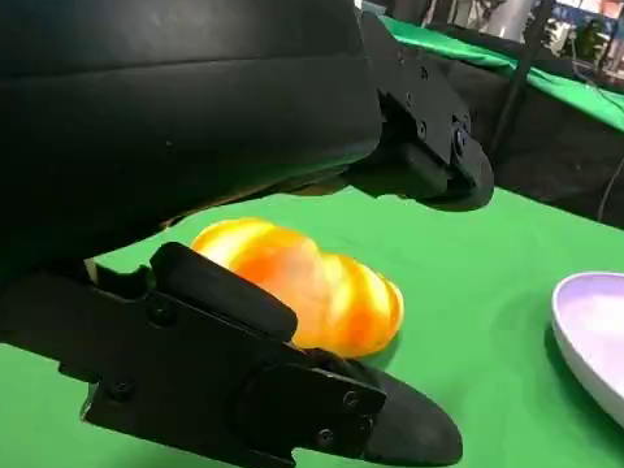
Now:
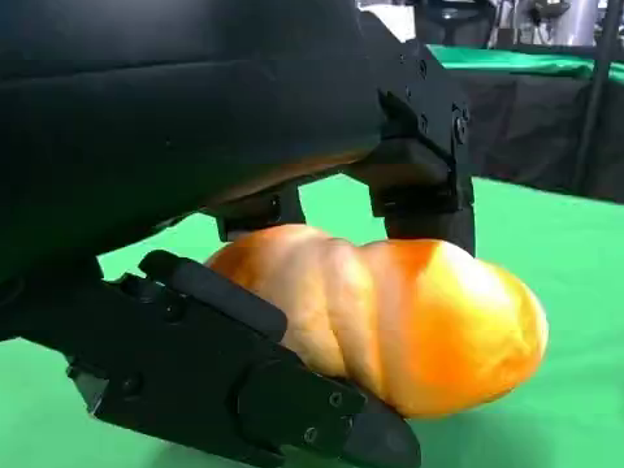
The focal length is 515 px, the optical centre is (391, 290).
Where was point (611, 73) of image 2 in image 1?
[529, 76]
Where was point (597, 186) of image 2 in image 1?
[502, 173]
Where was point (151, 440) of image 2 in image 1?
hidden
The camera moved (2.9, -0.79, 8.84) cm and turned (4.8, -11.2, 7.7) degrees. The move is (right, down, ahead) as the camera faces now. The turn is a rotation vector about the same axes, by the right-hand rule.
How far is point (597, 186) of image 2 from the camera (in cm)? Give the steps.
Match in image 1: (502, 173)
Lens distortion: small
Corrected for the turn = (502, 173) rotated by (-4.8, 11.2, -7.7) degrees = (595, 191)
Shift in y = 191 − 186 = 5 px, too small to triangulate
Estimated depth ≈ 93.4 cm
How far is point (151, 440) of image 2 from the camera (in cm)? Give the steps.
Match in image 1: hidden, so can't triangulate
Estimated depth ≈ 17.7 cm
